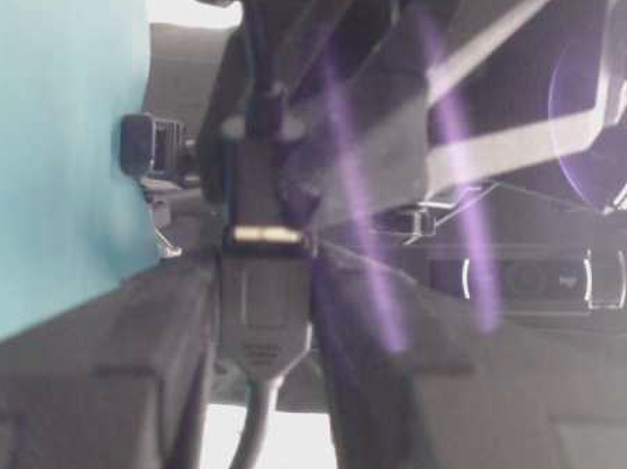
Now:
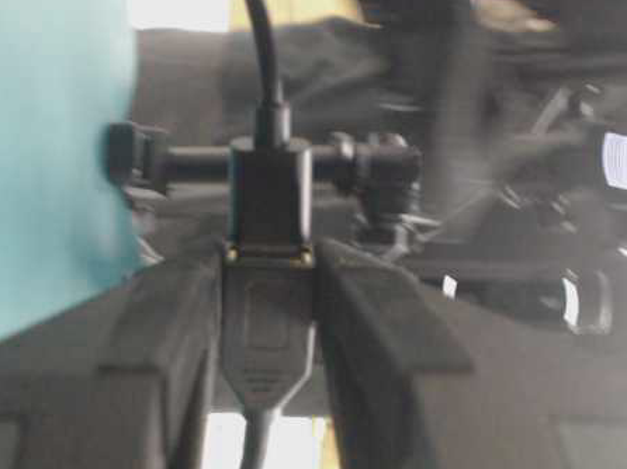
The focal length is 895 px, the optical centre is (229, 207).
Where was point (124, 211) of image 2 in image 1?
[140, 202]
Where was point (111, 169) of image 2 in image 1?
[126, 161]
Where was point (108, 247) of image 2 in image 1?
[125, 240]
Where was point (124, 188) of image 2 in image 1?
[141, 180]
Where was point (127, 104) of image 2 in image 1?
[143, 95]
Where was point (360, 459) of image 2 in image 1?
on the gripper
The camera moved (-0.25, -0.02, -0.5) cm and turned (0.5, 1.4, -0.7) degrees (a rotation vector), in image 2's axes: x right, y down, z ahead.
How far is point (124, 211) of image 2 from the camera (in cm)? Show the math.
Same point in image 1: (140, 202)
Lens distortion: small
Corrected for the turn = (140, 202) rotated by (-0.5, -1.4, 0.7) degrees = (118, 209)
Parallax in x = 118 - 124 = -6 px, too small to triangulate
Depth by eye: about 55.5 cm
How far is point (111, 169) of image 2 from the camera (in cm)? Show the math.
Same point in image 1: (126, 161)
Lens distortion: small
Corrected for the turn = (126, 161) rotated by (-0.5, -1.4, 0.7) degrees = (104, 167)
Parallax in x = 104 - 111 = -7 px, too small to triangulate
Depth by eye: about 52.3 cm
